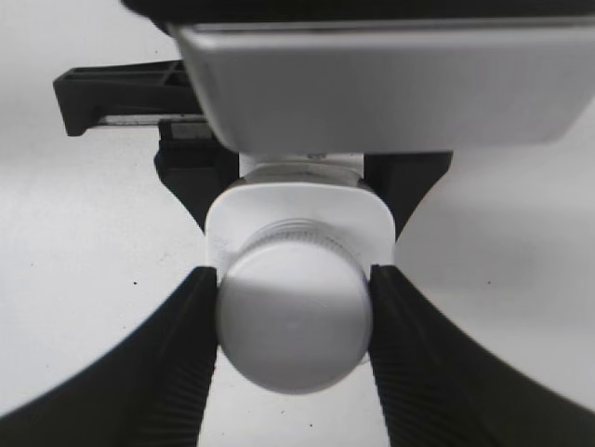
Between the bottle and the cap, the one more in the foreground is the cap.
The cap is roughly 35 millimetres across.
